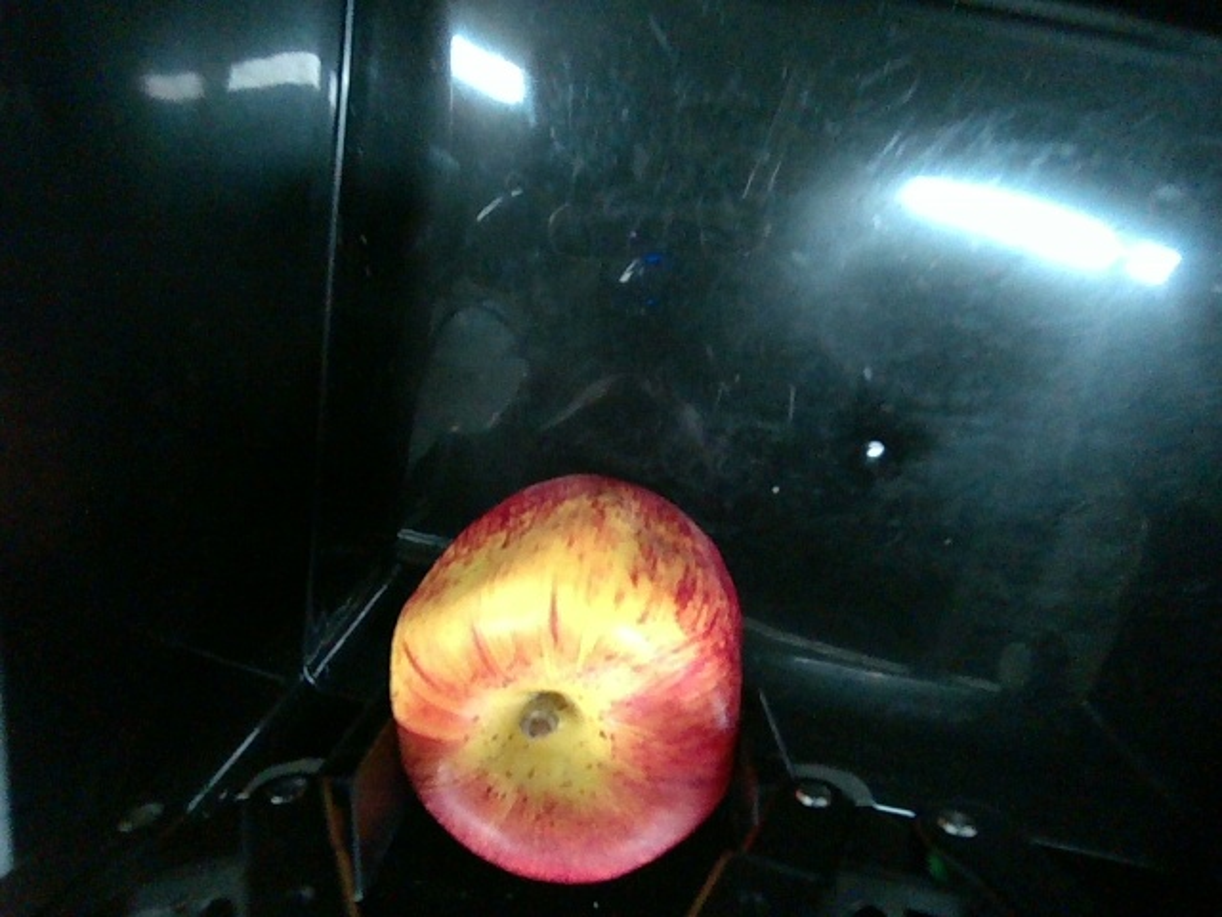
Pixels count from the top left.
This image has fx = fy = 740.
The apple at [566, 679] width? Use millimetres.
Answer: ~62 millimetres
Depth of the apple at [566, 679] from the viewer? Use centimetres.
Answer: ~12.2 centimetres
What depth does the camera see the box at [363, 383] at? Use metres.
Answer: ~0.202 metres
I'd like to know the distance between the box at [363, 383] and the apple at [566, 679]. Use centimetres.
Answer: ~11.6 centimetres
